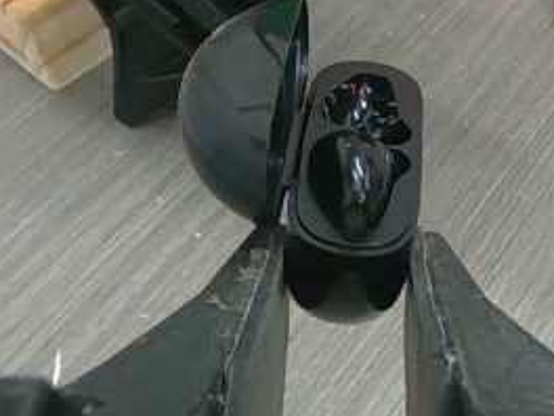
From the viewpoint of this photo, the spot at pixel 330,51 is 42.3 centimetres away.
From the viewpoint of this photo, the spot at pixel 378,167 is 12.1 centimetres away.
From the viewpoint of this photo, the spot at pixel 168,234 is 37.0 centimetres away.
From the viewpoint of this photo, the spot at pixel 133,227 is 37.3 centimetres away.
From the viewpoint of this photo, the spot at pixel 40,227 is 37.8 centimetres away.
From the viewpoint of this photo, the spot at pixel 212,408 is 7.5 centimetres away.
